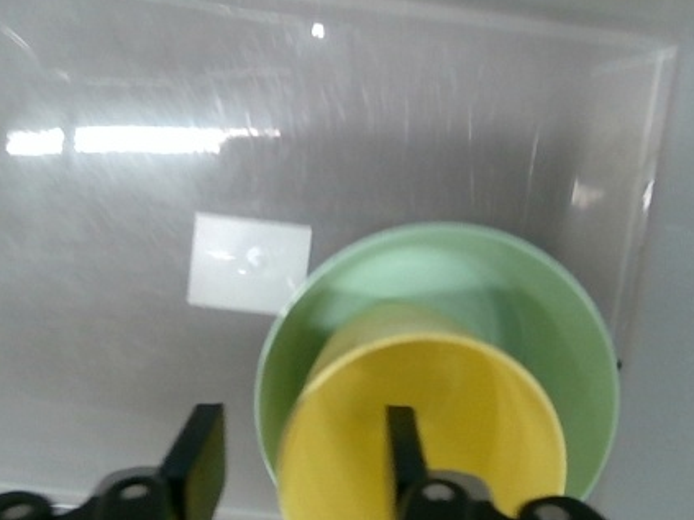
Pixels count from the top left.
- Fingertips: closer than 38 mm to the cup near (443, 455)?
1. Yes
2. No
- 2.
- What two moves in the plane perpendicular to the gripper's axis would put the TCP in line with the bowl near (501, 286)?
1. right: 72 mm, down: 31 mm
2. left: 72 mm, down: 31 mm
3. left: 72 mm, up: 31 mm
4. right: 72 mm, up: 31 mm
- 4.
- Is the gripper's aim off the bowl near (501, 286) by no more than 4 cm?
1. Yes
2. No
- 2.
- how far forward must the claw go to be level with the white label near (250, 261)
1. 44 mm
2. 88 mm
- 2.
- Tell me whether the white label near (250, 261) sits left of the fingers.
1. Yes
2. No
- 1.
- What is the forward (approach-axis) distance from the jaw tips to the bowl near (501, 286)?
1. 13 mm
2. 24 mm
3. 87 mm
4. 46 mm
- 3.
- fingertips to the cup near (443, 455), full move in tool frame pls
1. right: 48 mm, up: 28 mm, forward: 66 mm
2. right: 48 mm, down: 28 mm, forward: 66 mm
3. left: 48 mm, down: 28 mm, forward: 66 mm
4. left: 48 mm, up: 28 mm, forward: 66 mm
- 2.
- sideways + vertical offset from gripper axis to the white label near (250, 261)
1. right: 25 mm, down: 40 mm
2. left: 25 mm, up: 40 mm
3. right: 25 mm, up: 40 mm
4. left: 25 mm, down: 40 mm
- 2.
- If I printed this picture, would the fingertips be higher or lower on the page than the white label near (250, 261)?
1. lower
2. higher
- 1.
